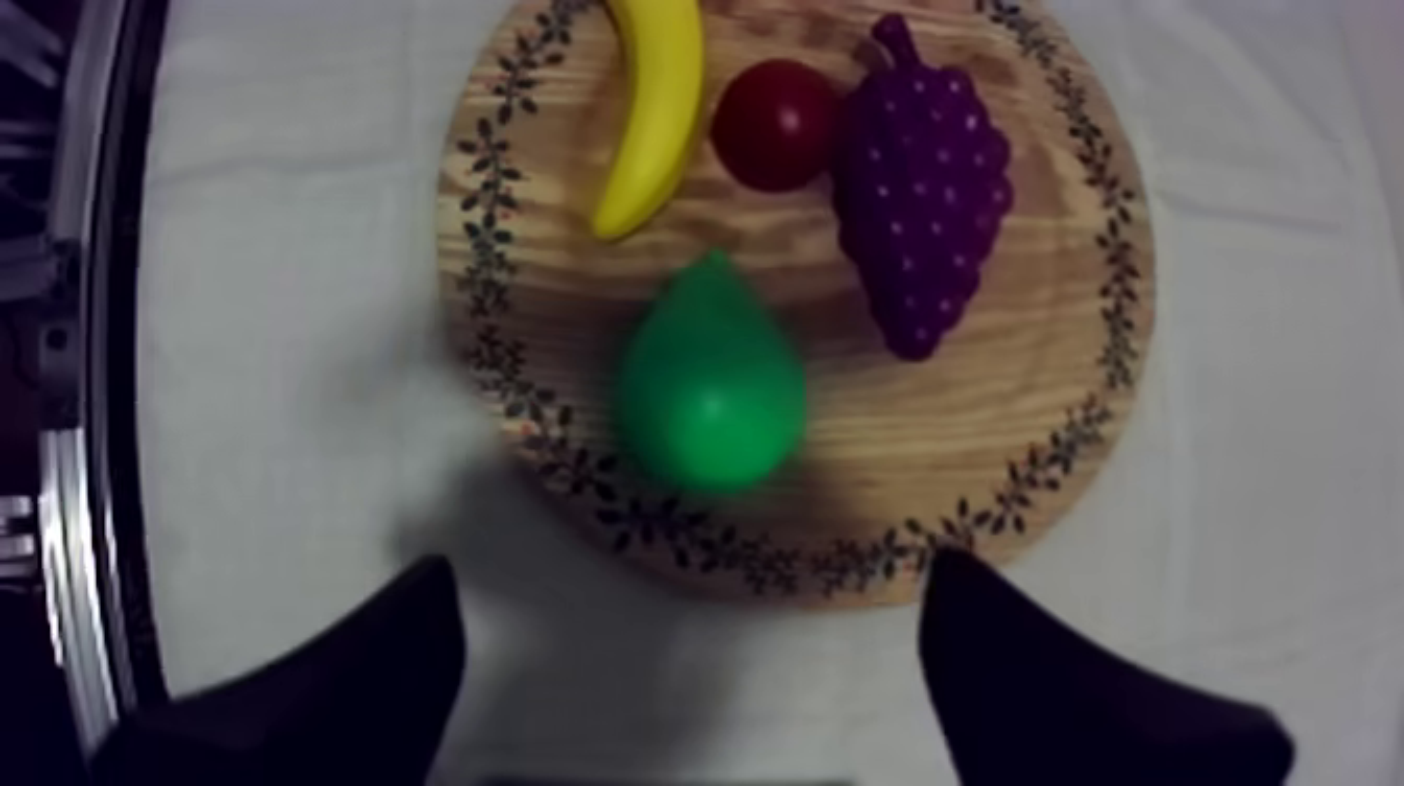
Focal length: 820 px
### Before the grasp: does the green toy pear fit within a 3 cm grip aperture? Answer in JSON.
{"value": false}

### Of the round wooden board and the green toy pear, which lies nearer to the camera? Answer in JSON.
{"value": "green toy pear"}

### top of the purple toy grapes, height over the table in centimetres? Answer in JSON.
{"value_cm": 4.7}

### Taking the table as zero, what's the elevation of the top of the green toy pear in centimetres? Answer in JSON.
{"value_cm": 5.9}

